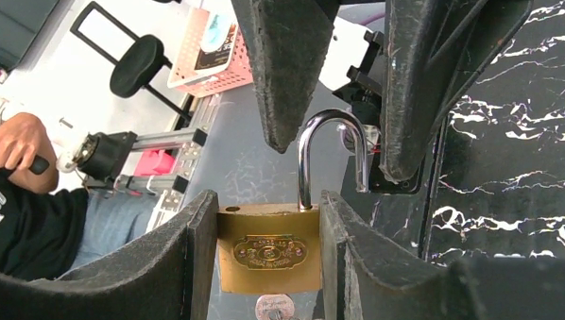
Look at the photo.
Operator: How far from the camera would you say the spot at (471, 35) is (m)? Reply in plain English.
Robot: The spot at (471, 35) lies at roughly 0.143 meters from the camera.
Operator: How far away from the viewer does the spot at (146, 312) sit (m)? Reply in plain English.
Robot: From the viewpoint of this photo, the spot at (146, 312) is 0.065 meters away.
Operator: Calculate the distance from the spot at (70, 49) to the spot at (220, 75). Answer in m. Reply in plain English.
Robot: The 3D distance between the spot at (70, 49) and the spot at (220, 75) comes to 1.508 meters.
